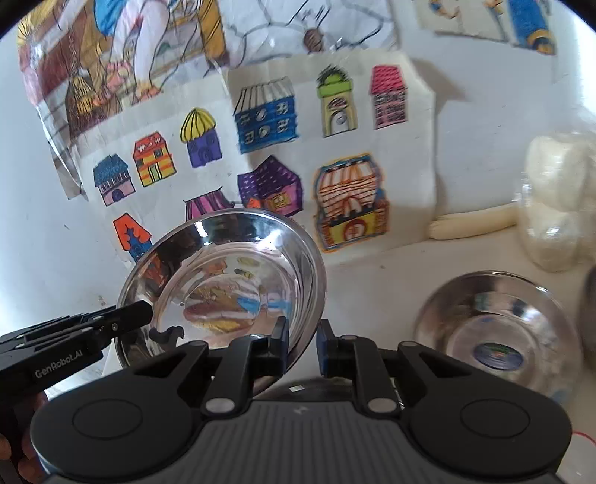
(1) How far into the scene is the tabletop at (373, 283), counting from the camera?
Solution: Somewhere near 27.4cm.
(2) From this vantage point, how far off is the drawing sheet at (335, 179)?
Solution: It's about 26.5cm away.
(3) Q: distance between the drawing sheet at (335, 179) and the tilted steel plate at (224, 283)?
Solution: ~15.0cm
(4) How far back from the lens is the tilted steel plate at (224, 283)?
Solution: About 19.5cm from the camera.
